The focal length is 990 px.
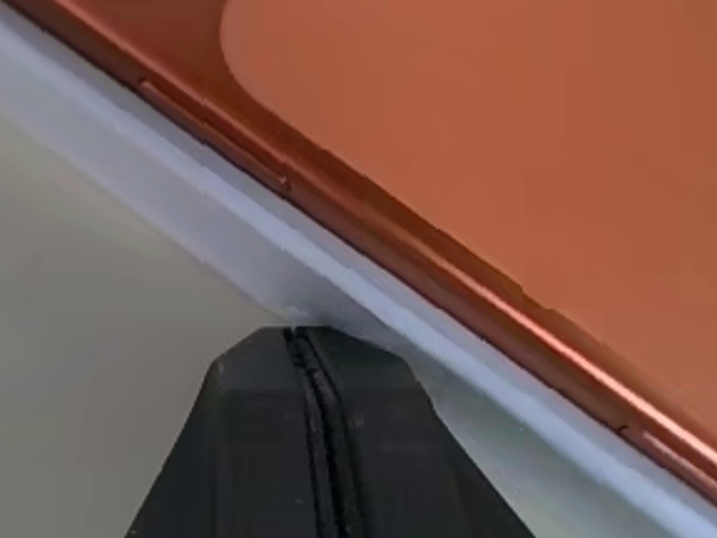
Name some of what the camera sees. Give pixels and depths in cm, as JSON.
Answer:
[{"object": "white box", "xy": [31, 70], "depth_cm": 8.9}]

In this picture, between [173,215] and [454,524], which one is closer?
[454,524]

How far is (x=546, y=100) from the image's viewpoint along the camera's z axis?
9.5cm

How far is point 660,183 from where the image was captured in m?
0.096

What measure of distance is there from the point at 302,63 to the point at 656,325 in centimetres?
3.9

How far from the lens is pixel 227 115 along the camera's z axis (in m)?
0.087

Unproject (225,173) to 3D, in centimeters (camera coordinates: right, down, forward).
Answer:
(-1.2, -0.9, 8.8)

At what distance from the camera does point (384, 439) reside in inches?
2.81

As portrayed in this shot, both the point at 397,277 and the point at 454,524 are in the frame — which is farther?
the point at 397,277

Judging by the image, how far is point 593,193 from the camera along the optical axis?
0.094 m

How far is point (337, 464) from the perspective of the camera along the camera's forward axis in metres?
0.070

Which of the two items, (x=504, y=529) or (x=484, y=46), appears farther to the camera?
(x=484, y=46)

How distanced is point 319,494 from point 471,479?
1.0 centimetres

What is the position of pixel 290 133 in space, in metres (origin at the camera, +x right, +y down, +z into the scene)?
(-0.006, -0.012, 0.088)

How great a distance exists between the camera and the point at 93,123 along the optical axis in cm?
9.0

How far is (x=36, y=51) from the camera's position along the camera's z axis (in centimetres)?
8.8

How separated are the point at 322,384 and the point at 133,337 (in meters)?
0.030

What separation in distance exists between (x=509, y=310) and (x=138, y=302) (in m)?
0.038
